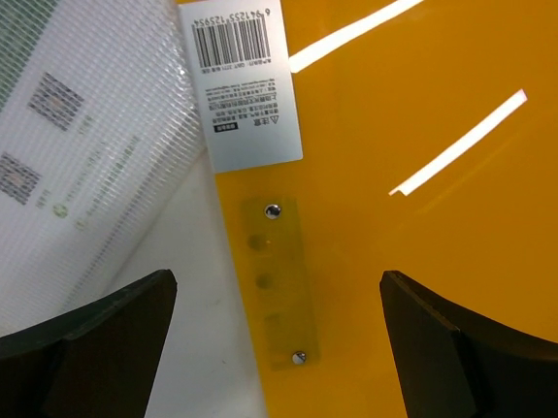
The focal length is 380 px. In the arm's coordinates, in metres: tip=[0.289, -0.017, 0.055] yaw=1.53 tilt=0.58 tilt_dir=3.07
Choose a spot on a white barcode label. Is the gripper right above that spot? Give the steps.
White barcode label: pixel (243, 82)
Where the gripper would land: (278, 245)
Error right in the picture ~ -0.014 m
Error up in the picture ~ 0.075 m
Picture right, in the arm's axes = (cos(yaw), sin(yaw)) = (cos(1.53), sin(1.53)) = (0.041, 0.999)
Picture up, in the arm's axes = (-sin(yaw), cos(yaw)) = (-0.999, 0.041)
Move = error right * picture right + error up * picture up = -0.014 * (0.041, 0.999) + 0.075 * (-0.999, 0.041) = (-0.075, -0.011) m
Goal = tip + move = (0.289, -0.017) + (-0.075, -0.011) = (0.214, -0.028) m
Length of the move = sqrt((-0.075)**2 + (-0.011)**2) = 0.076 m
Lined up (within 0.02 m)? 0.076 >= 0.02, so no
